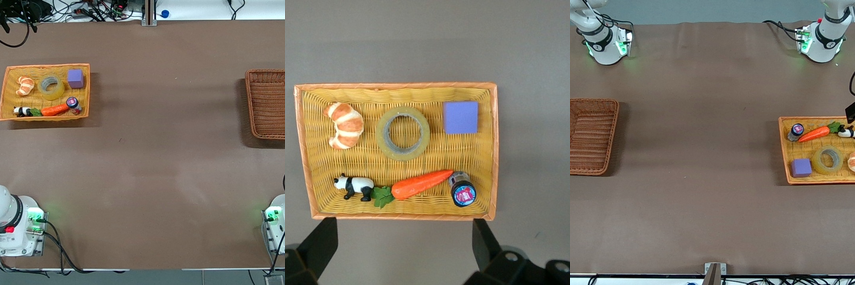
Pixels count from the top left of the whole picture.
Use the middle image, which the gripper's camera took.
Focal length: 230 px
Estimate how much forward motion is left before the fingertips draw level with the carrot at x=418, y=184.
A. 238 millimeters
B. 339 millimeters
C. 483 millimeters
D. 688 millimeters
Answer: B
